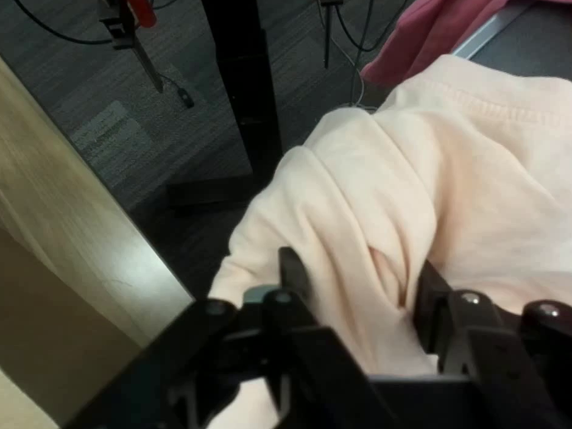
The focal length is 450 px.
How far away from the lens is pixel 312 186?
0.498 ft

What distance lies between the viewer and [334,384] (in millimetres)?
86

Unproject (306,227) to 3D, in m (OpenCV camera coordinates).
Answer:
(0.007, 0.004, 0.149)

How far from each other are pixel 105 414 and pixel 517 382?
0.078 m

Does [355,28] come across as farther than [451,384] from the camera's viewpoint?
Yes

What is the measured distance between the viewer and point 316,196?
15.0 centimetres

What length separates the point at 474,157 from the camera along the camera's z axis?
0.498 feet

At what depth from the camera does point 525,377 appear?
0.293 feet

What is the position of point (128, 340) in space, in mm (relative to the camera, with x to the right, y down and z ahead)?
(-178, 142, 496)

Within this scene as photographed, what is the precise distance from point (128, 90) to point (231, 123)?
0.376m

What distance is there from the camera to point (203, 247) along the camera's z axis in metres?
1.291

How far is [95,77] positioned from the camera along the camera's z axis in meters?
1.482

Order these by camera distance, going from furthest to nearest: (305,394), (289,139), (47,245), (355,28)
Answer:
(355,28)
(289,139)
(47,245)
(305,394)

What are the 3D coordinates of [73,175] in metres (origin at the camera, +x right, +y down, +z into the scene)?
(-0.276, -0.050, 0.570)

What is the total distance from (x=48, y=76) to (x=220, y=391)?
5.489ft

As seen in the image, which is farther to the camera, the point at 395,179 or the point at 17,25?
the point at 17,25

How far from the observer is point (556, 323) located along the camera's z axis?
0.380ft

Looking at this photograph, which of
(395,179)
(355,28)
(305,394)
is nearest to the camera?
(305,394)

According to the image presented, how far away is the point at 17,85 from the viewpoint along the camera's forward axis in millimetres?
614

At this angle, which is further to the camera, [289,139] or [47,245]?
[289,139]

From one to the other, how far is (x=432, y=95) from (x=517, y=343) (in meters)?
0.103

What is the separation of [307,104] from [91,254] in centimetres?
100.9

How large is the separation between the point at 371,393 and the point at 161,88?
1.900 ft
